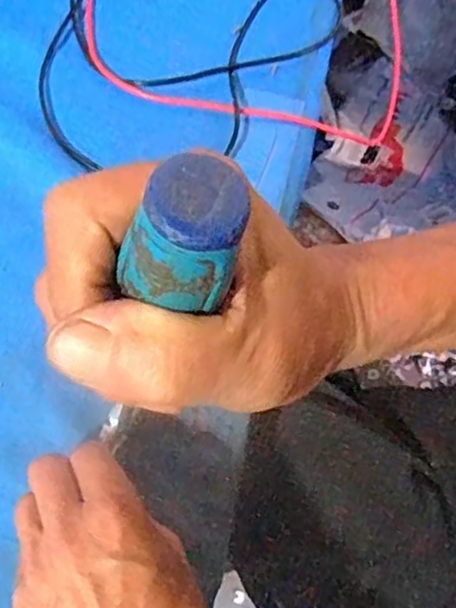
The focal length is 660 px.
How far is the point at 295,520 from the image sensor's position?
437mm

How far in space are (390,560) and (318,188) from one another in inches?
28.36

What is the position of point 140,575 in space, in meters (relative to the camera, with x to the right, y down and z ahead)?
(-0.039, 0.121, 0.288)

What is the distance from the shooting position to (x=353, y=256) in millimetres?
254

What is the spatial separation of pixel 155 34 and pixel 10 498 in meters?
0.328

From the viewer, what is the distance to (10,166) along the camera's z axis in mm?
432

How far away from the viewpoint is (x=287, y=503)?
440 millimetres

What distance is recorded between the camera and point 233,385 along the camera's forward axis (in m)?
0.183

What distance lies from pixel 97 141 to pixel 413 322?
0.273m

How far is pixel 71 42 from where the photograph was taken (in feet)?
1.501

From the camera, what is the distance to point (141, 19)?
477 mm

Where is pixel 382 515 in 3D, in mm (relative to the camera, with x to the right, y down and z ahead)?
(99, 136, 427)

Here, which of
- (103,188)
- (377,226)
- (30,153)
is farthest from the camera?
(377,226)

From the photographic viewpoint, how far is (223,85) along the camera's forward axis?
0.452 metres

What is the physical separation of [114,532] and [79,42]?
0.333 meters

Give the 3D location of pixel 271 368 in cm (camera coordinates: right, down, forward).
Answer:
(1.2, 1.9, 19.2)

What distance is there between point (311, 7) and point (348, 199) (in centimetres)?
59.1

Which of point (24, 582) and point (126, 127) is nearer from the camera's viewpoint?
point (24, 582)

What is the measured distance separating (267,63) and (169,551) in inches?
12.88

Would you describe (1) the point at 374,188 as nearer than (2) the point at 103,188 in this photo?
No

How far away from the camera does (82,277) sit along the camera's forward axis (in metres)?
0.180

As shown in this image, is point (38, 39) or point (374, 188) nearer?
point (38, 39)

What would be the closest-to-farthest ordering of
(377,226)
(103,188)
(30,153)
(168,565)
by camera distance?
(103,188)
(168,565)
(30,153)
(377,226)
